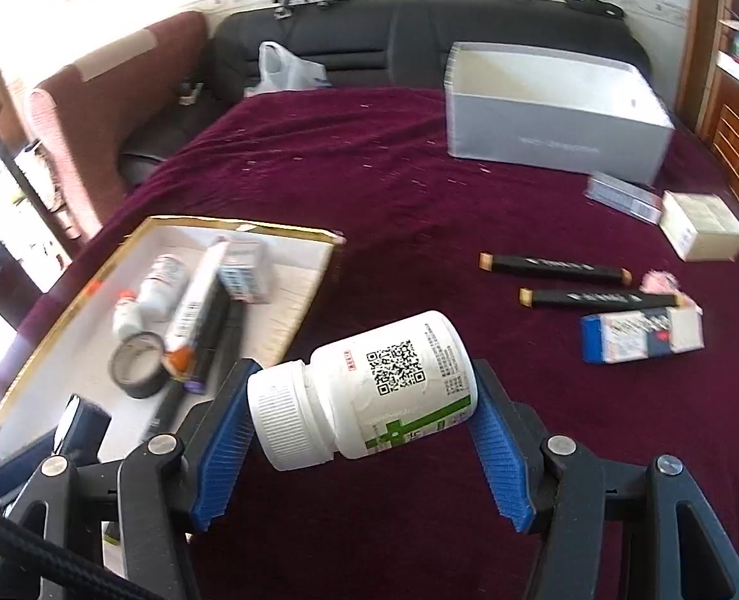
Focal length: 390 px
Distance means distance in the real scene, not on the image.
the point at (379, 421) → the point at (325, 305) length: 242 millimetres
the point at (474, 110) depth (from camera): 400 millimetres
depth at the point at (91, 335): 315 millimetres
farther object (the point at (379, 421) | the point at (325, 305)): the point at (325, 305)
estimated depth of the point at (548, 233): 368 millimetres
